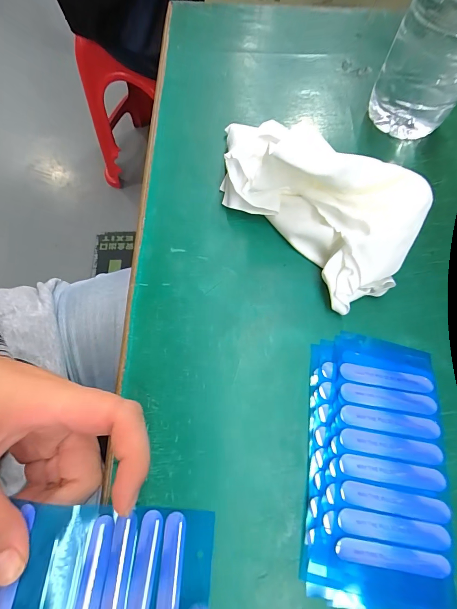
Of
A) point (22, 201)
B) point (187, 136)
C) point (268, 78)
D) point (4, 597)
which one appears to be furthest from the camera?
point (22, 201)

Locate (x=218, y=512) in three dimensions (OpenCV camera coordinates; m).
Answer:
(-0.005, 0.103, 0.153)

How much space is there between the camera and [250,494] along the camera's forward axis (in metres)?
0.15

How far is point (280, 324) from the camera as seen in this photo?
0.19 meters

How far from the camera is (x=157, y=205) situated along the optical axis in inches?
8.79

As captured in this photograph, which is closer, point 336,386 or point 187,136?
point 336,386

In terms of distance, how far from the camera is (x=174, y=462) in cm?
16.1

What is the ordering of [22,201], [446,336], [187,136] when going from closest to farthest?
[446,336] < [187,136] < [22,201]

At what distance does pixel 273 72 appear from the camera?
0.957 ft

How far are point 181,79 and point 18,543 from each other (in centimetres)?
34.2

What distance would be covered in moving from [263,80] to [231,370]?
0.27 metres

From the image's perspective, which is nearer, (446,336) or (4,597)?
(4,597)

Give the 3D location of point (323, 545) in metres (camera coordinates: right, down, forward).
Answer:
(0.044, 0.112, 0.143)

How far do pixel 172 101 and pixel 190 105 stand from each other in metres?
0.02

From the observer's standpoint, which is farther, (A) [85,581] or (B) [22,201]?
(B) [22,201]

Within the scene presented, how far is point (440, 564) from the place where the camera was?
0.459ft

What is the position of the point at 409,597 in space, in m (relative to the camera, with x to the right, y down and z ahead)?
(0.083, 0.133, 0.140)

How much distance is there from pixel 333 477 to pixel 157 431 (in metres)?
0.09

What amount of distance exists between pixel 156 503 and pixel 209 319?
0.329 feet

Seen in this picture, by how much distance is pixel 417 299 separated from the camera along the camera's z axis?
0.660ft

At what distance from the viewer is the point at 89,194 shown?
122.8cm

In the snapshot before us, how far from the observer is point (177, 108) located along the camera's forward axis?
10.38 inches

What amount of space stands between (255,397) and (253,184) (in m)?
0.13
